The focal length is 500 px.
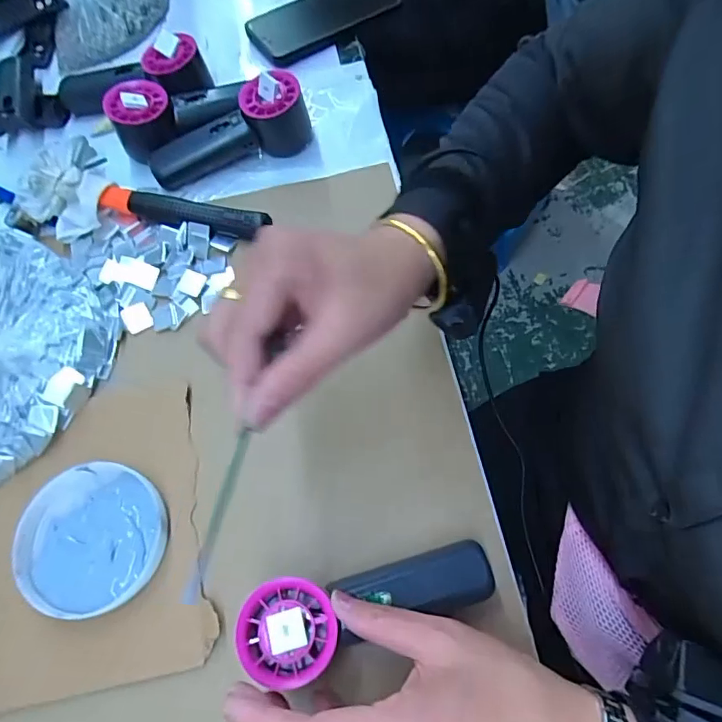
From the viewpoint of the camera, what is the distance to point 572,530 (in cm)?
39.7

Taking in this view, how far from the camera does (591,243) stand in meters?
1.283

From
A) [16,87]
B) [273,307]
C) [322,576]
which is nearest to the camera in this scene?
[273,307]

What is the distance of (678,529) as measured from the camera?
0.228 meters

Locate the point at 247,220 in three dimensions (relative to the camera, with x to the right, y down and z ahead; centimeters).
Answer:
(-10.2, -12.5, 45.2)

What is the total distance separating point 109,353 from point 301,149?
0.265 m

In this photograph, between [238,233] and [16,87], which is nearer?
[238,233]

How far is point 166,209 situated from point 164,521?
0.897 feet

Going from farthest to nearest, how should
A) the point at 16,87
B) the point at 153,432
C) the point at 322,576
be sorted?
1. the point at 16,87
2. the point at 153,432
3. the point at 322,576

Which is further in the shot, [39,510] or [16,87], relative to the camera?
[16,87]

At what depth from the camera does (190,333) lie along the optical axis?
42.2cm

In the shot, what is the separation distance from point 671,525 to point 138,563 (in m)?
0.324

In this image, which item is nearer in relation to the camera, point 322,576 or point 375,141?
point 322,576

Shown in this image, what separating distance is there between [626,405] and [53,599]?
377mm

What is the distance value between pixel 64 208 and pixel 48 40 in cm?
30.1

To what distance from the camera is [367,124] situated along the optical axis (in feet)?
1.664

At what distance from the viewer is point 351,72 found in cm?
54.2

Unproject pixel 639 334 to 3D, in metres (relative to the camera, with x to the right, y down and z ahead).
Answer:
(0.133, -0.012, 0.239)

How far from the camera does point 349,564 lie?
36.1 centimetres

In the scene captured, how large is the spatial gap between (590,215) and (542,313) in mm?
312

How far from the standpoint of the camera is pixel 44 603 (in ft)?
1.088

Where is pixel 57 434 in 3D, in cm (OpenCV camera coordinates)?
(-23.6, 5.7, 39.0)

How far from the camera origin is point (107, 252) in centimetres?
45.6
